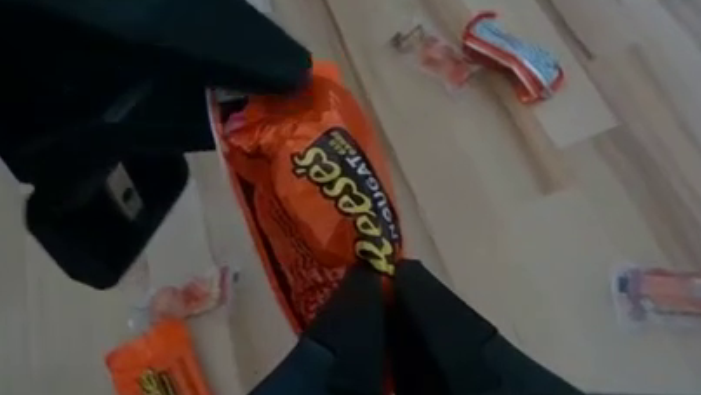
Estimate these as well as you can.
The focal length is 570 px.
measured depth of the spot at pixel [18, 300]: 39.0 cm
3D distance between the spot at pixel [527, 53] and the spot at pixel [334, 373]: 34.9 cm
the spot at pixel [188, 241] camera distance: 38.3 cm
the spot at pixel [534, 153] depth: 36.4 cm
